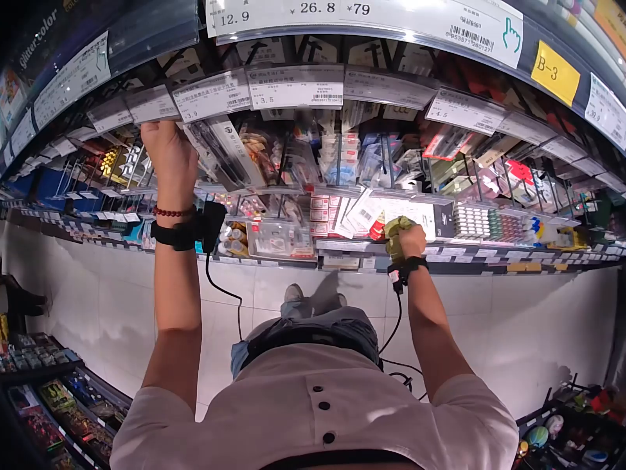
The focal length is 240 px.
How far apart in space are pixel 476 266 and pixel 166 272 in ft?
4.568

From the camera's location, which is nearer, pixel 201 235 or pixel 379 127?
pixel 201 235

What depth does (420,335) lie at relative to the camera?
36.2cm

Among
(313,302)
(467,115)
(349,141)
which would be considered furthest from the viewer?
(313,302)

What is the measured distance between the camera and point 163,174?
22.5cm

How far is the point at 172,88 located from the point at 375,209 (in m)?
0.596

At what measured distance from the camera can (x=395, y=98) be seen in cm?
17.9

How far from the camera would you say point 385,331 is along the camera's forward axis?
1249mm

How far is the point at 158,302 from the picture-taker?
10.92 inches

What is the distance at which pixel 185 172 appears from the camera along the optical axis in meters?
0.242

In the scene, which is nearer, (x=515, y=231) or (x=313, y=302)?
(x=515, y=231)

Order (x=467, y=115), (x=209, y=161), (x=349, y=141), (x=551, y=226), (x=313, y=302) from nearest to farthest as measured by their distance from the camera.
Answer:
(x=467, y=115), (x=209, y=161), (x=349, y=141), (x=551, y=226), (x=313, y=302)

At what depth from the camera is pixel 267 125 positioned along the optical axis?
514 mm

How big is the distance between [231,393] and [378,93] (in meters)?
0.346

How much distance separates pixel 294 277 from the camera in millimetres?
1331

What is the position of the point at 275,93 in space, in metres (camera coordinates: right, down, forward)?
(-0.034, -0.119, 0.176)

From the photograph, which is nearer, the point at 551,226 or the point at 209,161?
the point at 209,161

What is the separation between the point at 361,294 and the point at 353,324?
2.795ft

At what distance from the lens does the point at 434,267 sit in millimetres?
1167

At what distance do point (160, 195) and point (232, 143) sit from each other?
10.8 centimetres

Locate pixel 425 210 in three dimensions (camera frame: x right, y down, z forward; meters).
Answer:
(0.333, -0.073, 0.660)

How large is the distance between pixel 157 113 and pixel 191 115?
0.044m

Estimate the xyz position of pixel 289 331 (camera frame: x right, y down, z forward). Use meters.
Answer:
(-0.045, 0.181, 0.426)
